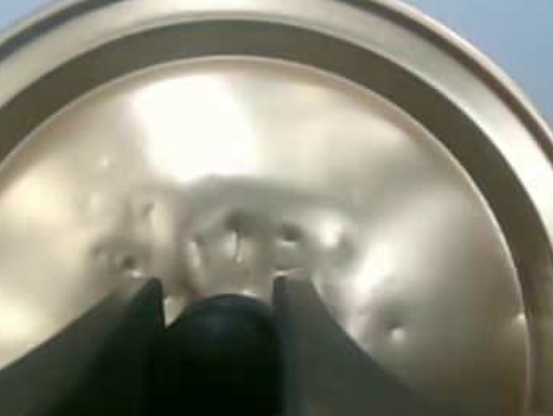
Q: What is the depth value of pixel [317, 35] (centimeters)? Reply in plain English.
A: It's roughly 15.0 cm from the lens.
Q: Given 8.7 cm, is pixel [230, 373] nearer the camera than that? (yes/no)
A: No.
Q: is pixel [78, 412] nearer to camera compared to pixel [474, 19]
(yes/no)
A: Yes.
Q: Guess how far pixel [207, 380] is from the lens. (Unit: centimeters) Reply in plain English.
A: Its depth is about 11.5 cm.
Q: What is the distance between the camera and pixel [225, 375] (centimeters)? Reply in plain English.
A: Pixel [225, 375] sits about 11.5 cm away.
